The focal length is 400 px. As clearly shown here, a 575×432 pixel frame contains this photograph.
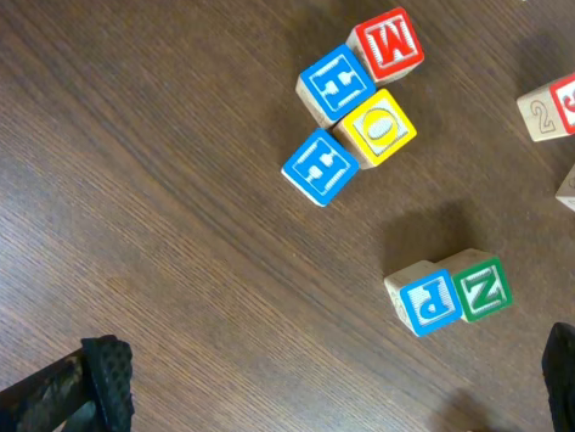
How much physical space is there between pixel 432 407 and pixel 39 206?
263 millimetres

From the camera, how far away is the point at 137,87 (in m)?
0.228

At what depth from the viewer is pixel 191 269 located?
23.4 cm

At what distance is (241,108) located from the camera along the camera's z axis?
231 mm

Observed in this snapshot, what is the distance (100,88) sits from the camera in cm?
22.7

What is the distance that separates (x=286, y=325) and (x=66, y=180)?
0.487ft

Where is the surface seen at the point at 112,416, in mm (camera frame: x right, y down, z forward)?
(-37, 42, 86)

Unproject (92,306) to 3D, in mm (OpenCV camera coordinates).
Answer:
(-109, 51, 234)

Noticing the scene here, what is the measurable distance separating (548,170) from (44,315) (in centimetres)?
31.6

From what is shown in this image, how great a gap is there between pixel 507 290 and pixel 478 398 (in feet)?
0.279

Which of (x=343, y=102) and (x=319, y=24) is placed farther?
(x=319, y=24)

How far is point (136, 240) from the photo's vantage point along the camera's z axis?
233 millimetres

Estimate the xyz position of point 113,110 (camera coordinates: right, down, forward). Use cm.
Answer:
(-9.6, -5.9, 22.8)

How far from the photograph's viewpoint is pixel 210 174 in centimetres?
23.2

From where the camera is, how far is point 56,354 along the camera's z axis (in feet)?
0.770

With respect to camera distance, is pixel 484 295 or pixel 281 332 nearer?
pixel 484 295

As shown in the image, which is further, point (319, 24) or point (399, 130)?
point (319, 24)

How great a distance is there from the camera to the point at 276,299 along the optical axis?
0.237m

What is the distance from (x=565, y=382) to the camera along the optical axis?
2.90 inches

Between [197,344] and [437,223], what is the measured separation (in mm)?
162

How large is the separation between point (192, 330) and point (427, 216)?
0.157m
